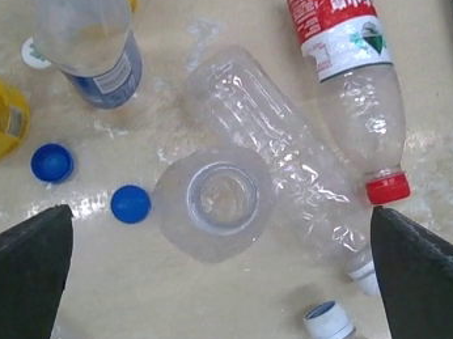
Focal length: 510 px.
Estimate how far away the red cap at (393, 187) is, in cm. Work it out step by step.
Real size ≈ 3.0 cm
Edge pixels: (368, 194), (407, 184)
Size in the image = √((407 − 368)² + (194 − 184)²) = 40 px
Depth = focal length × real size ÷ size in the image = 510 × 3.0 ÷ 40 = 38.2 cm
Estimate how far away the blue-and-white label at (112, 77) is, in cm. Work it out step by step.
Real size ≈ 4.3 cm
Edge pixels: (83, 96), (140, 59)
Size in the image = √((140 − 83)² + (96 − 59)²) = 68 px
Depth = focal length × real size ÷ size in the image = 510 × 4.3 ÷ 68 = 32.2 cm
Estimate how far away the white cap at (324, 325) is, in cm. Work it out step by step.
Real size ≈ 3.0 cm
Edge pixels: (309, 334), (346, 314)
Size in the image = √((346 − 309)² + (334 − 314)²) = 42 px
Depth = focal length × real size ÷ size in the image = 510 × 3.0 ÷ 42 = 36.4 cm
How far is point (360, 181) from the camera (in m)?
0.40
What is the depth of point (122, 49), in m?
0.28
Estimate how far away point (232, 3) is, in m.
0.44
